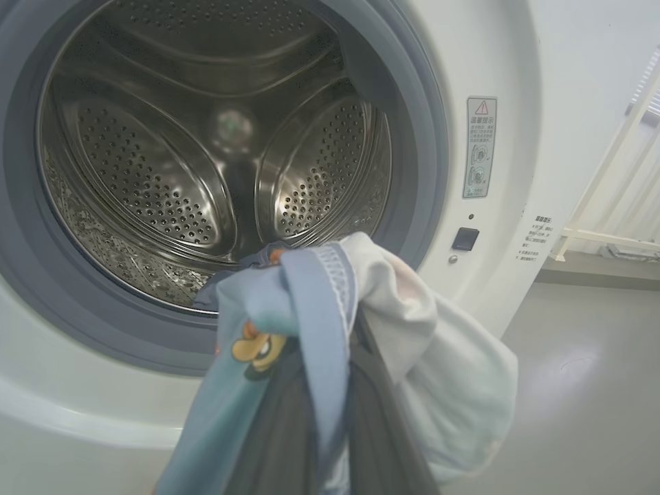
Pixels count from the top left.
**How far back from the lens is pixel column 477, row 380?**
Roughly 0.104 m from the viewpoint.

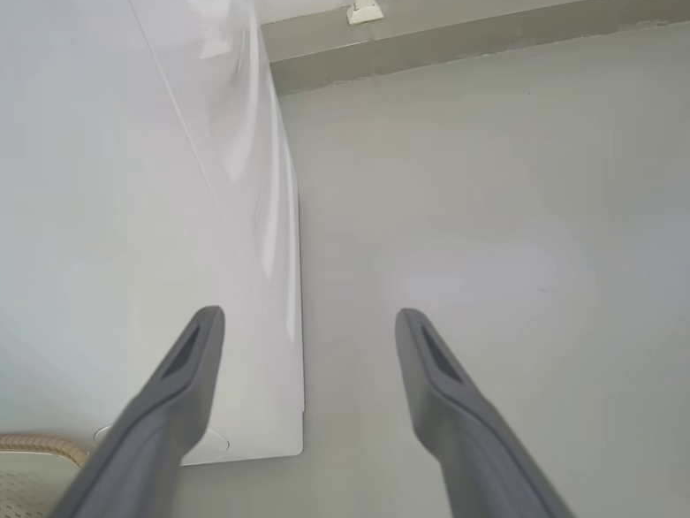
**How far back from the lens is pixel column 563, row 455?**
Roughly 0.378 m from the viewpoint.

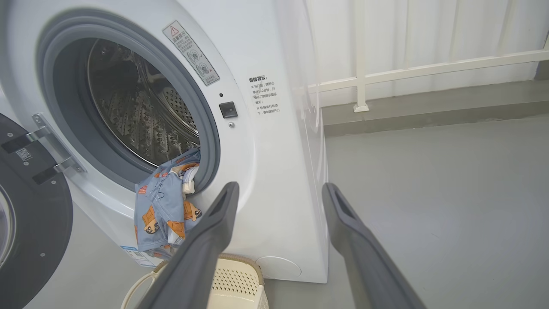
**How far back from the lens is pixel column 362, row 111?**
Roughly 1.103 m from the viewpoint.

